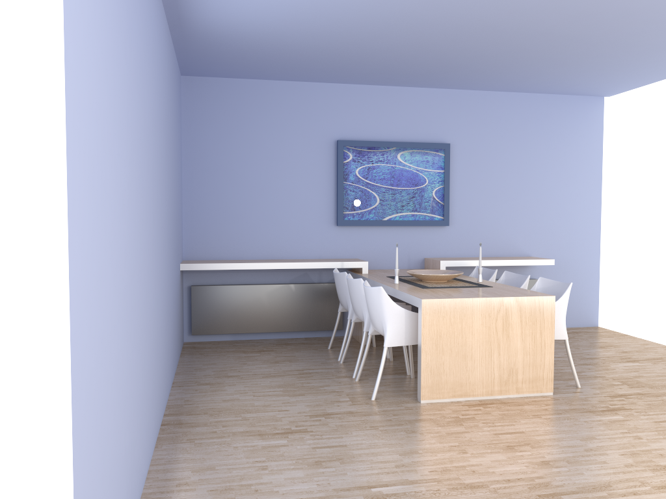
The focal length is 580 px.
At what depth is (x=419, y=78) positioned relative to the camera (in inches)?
232

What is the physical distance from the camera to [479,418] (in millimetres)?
3650

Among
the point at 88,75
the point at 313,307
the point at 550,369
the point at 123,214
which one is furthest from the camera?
the point at 313,307

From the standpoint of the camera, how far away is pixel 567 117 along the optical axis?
6.63m

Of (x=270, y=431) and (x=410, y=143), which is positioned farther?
(x=410, y=143)

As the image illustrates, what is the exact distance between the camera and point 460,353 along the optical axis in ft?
13.1

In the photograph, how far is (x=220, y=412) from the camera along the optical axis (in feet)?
12.3

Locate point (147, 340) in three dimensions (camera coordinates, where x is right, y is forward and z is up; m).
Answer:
(-0.93, 2.91, -0.46)

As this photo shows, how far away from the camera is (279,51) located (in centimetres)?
492

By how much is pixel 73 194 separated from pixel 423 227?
5196mm

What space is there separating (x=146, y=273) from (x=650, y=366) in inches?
170

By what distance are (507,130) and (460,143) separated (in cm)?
59

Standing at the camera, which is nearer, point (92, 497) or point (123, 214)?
point (92, 497)

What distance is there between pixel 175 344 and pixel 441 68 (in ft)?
11.5

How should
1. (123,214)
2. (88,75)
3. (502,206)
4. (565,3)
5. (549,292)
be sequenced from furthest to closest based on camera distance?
(502,206)
(549,292)
(565,3)
(123,214)
(88,75)

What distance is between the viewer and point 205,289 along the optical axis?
230 inches

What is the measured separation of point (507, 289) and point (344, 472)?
7.29 ft

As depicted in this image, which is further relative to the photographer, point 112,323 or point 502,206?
point 502,206

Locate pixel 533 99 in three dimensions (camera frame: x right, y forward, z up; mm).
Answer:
(2274, 6535, 1699)

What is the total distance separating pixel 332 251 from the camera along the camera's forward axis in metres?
6.17

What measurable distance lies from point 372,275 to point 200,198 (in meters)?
1.92

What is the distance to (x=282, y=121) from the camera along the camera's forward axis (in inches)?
236

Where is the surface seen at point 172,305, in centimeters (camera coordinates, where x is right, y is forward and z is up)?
(-125, 450, -44)
